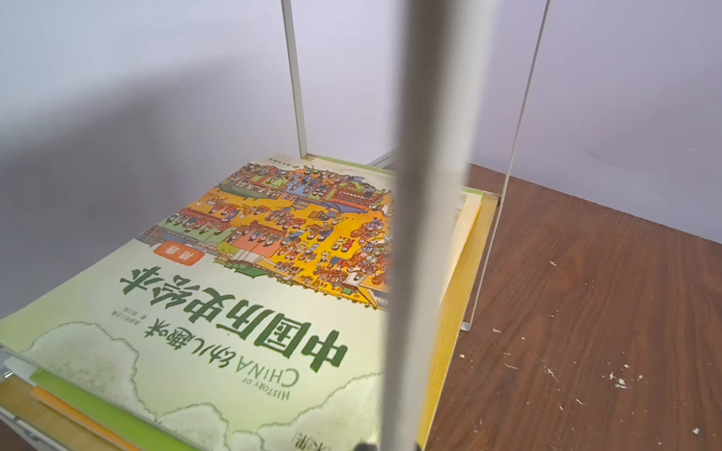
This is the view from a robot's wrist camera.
Which is the more faraway one, the surface at (697,193) or the surface at (190,403)?
The surface at (697,193).

Please tell me the depth of the surface at (41,193) as seen from the camera.
0.356 m.

Where along the depth axis is the surface at (147,195), counting from the camera?
0.431 m.

If I'm looking through this camera, how far away is the surface at (37,33)?
0.318 m.

What's the distance to the surface at (188,36) from the camera position?
0.406 m.

Tell me how far it is between the surface at (41,193) and the surface at (190,403).
0.328 m.

